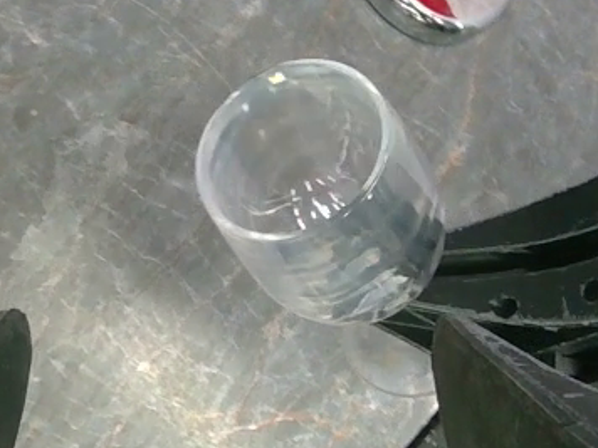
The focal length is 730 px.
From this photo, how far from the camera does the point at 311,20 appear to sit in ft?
1.52

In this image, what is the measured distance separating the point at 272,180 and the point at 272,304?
21.6 centimetres

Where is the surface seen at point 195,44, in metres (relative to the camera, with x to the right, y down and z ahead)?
(-0.061, -0.105, 0.422)

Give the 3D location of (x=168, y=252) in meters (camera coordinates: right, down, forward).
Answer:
(-0.073, 0.016, 0.401)

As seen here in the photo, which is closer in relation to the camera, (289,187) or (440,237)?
(289,187)

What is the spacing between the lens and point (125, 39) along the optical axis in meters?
0.40

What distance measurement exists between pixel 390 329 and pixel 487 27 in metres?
0.29

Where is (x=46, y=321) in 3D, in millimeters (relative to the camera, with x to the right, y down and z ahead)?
(-131, 50, 364)

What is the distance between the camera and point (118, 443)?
37.6 centimetres

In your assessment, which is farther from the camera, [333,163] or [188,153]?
[188,153]

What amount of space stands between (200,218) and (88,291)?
76mm

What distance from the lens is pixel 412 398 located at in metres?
0.47

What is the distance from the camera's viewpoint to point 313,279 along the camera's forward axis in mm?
233

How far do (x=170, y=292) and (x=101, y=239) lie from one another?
4.9 centimetres

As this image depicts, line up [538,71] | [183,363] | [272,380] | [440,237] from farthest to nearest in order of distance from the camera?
[538,71], [272,380], [183,363], [440,237]

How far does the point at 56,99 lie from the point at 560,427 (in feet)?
1.12

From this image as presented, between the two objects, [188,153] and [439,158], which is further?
[439,158]

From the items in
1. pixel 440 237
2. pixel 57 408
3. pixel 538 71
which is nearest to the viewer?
pixel 440 237

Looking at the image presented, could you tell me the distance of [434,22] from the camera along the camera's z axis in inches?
19.45

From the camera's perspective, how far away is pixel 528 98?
555mm

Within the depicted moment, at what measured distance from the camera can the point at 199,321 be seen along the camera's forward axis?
0.41 meters

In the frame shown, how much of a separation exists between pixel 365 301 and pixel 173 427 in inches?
7.52

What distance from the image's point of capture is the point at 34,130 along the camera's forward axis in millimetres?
370
